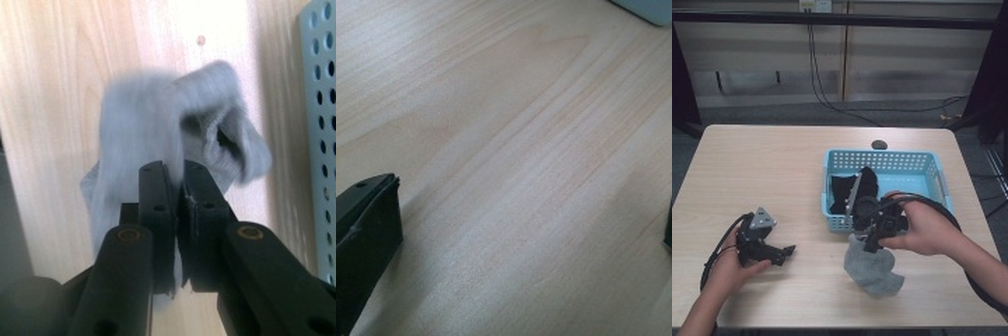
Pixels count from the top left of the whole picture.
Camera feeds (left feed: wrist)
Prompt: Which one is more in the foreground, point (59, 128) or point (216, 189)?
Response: Point (216, 189).

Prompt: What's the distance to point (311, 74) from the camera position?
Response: Approx. 20 centimetres.

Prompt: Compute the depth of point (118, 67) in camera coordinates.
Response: Approx. 21 centimetres.

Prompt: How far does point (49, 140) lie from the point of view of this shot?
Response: Approx. 21 centimetres.

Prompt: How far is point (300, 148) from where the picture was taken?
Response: Approx. 22 centimetres.

